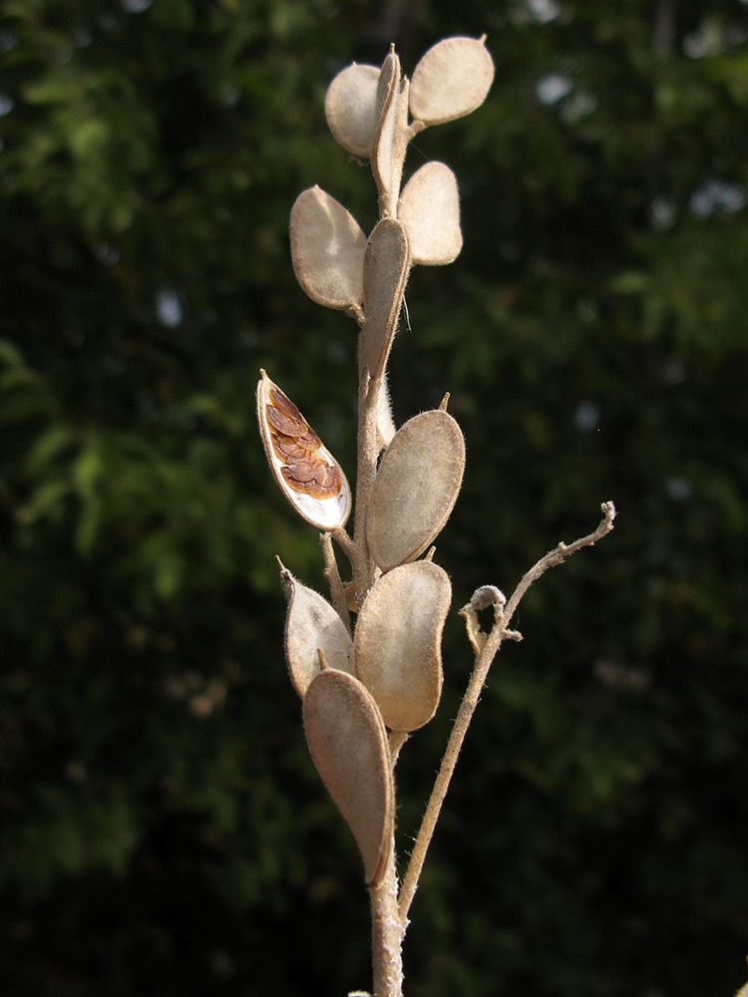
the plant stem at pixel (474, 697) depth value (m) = 0.187
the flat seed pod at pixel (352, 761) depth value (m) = 0.176
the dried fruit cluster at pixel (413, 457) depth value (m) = 0.192
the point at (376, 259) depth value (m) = 0.196
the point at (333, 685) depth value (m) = 0.174
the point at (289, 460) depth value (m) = 0.203
